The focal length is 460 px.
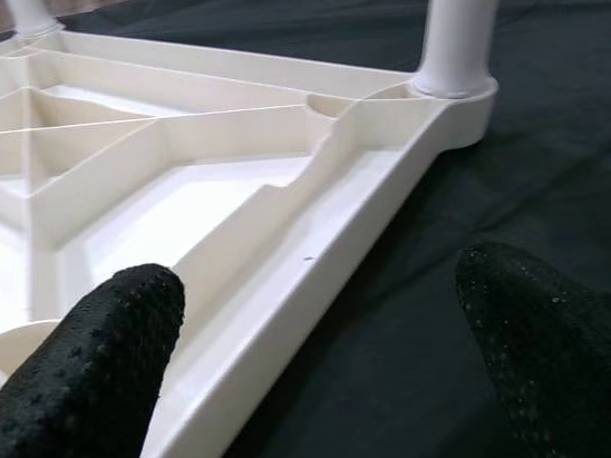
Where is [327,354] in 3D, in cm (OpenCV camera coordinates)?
(0.9, 5.1, 18.4)

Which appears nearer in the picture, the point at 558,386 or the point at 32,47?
the point at 558,386

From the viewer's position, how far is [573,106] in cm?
33.8

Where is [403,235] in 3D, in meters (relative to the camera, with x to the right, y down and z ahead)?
(0.050, 0.003, 0.236)

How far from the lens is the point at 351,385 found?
6.82 inches

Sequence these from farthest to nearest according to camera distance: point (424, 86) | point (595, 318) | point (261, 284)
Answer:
point (424, 86) > point (261, 284) > point (595, 318)

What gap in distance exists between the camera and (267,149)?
29.3cm

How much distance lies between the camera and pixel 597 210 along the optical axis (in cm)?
24.1

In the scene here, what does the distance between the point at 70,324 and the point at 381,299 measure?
0.153m

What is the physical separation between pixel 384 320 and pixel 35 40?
1.693ft

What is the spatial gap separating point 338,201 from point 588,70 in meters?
0.281

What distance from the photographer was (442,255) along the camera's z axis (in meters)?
0.224

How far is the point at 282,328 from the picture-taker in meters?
0.169

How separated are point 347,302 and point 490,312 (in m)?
0.119

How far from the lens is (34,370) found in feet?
0.200

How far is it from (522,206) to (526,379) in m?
0.194

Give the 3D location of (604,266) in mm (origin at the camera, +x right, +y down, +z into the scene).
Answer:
(136, 17, 209)

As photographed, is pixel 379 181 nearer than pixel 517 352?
No

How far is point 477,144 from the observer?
0.301 metres

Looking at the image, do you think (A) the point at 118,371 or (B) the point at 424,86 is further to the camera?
(B) the point at 424,86

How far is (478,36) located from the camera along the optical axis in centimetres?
27.2

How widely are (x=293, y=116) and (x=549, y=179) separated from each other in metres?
0.156

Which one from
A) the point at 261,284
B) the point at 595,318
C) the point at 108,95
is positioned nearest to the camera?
the point at 595,318
